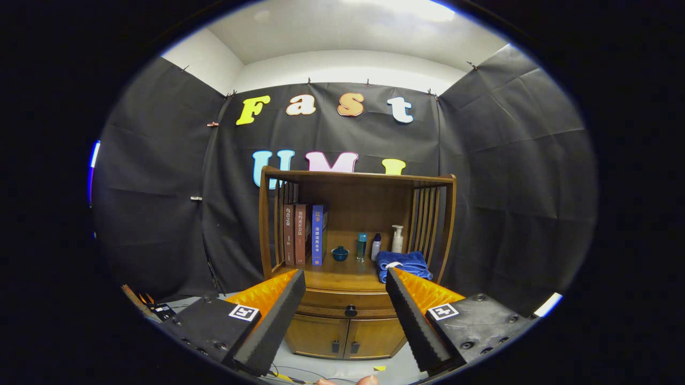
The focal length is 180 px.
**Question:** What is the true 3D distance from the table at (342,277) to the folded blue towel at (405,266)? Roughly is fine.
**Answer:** I'd say 8 in.

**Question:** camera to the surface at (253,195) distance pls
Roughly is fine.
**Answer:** 43 in from the camera.

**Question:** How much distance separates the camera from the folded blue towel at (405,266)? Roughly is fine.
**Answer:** Around 20 in.

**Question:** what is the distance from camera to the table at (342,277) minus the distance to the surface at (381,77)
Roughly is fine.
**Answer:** -24 in.

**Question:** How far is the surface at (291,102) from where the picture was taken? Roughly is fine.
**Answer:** It's 44 in away.

